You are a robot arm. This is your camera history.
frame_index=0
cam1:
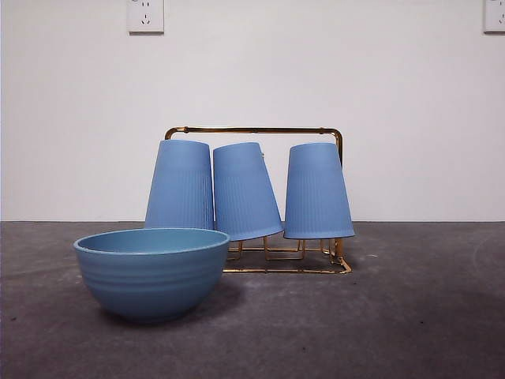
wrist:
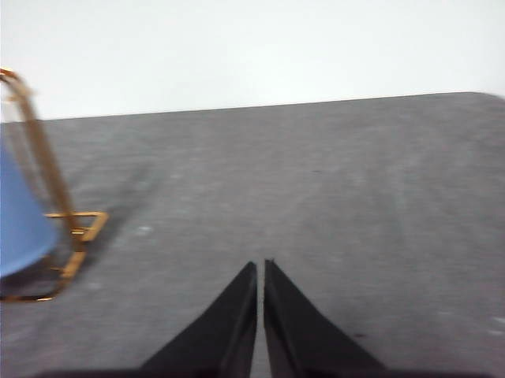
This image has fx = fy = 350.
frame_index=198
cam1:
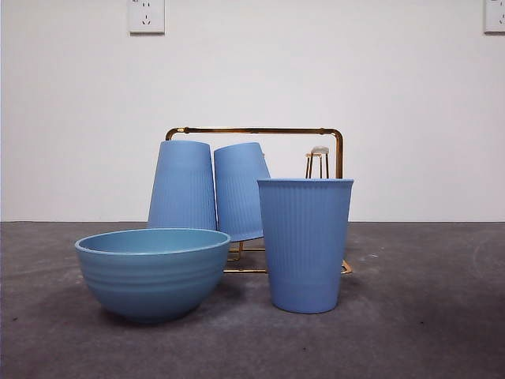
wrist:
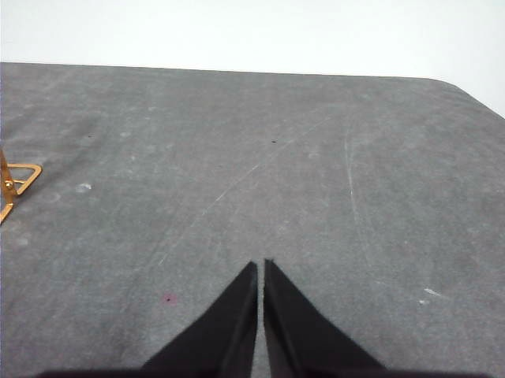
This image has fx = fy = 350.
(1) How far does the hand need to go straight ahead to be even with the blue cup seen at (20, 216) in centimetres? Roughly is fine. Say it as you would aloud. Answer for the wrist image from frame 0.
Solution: fourteen centimetres
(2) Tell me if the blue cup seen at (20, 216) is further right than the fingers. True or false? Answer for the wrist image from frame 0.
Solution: false
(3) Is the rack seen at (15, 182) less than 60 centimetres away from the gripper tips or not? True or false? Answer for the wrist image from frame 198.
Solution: true
